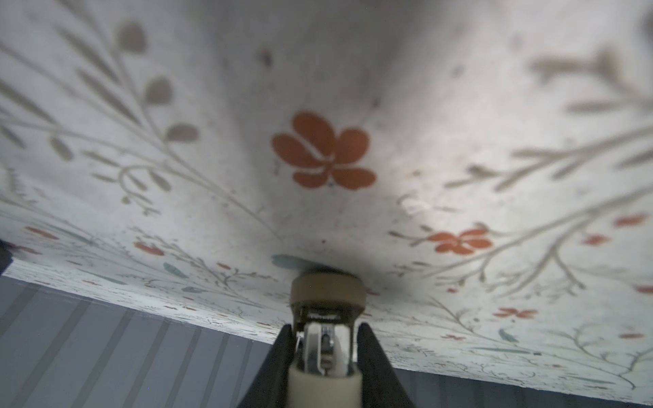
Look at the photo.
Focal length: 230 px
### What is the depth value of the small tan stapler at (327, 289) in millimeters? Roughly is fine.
roughly 71 millimeters

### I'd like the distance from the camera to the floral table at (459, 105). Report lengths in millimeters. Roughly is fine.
roughly 27 millimeters

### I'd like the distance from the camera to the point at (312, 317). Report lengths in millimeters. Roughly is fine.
roughly 72 millimeters

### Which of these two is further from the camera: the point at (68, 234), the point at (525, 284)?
the point at (68, 234)

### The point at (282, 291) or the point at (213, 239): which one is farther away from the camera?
the point at (282, 291)

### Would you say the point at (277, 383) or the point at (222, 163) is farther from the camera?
the point at (277, 383)

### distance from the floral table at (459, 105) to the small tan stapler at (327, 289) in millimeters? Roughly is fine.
roughly 59 millimeters

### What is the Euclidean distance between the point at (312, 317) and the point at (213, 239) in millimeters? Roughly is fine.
roughly 39 millimeters

